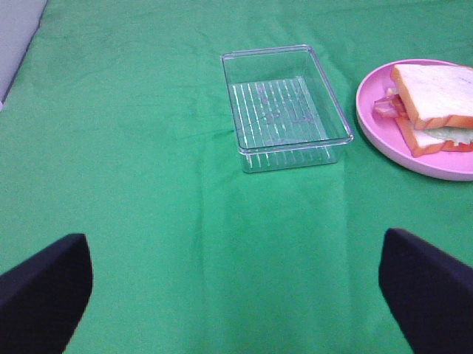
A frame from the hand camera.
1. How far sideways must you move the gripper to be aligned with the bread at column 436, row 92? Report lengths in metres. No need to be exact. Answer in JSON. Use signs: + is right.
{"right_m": 0.25}
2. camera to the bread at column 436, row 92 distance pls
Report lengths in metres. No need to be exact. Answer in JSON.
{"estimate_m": 0.45}
